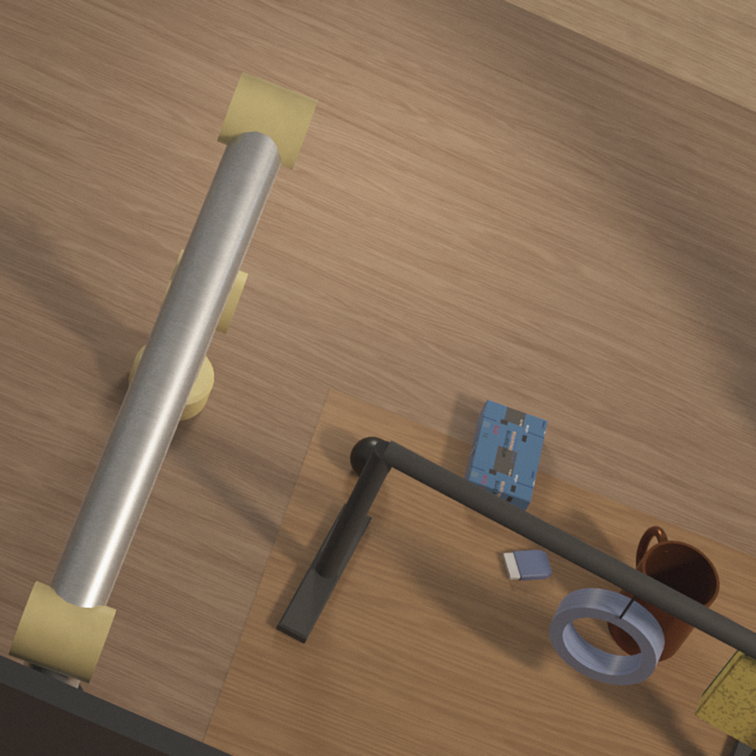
**Question:** Say the depth of the plug seen at (527,565). Reply in plain English.
**Answer:** 2.46 meters, roughly.

**Question:** Could you work out the distance between the plug seen at (527,565) and the box seen at (506,453)? Reply in plain English.
**Answer:** Roughly 0.12 meters.

**Question:** For this image, is the box seen at (506,453) less than 1 meter away from the camera?
**Answer:** no

**Question:** How far away from the viewer does the spot at (717,625) sit? Reply in plain English.
**Answer:** Close to 2.21 meters.

**Question:** Which is the far one, the spot at (651,670) or the spot at (553,206)? Reply in plain English.
**Answer:** The spot at (553,206) is further.

**Question:** Does the gap between the lens and the spot at (628,653) exceed 2 meters?
**Answer:** yes

**Question:** how far is the spot at (717,625) from the spot at (655,529) in real life
Reply in plain English.
**Answer:** Best guess: 0.24 meters.

